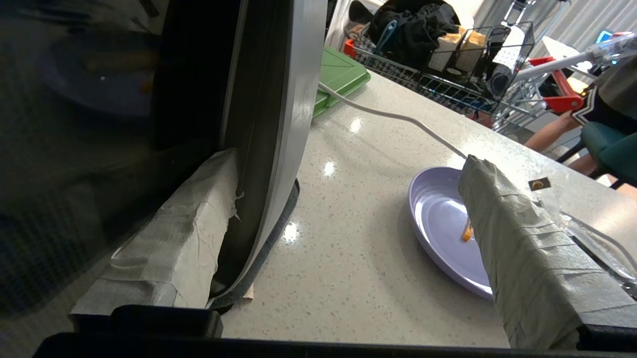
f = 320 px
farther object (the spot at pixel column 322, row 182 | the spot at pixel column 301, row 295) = spot at pixel column 322, row 182
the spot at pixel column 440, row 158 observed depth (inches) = 20.4
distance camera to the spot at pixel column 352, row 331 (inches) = 11.0
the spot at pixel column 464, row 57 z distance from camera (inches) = 39.3
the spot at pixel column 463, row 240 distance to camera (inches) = 15.7
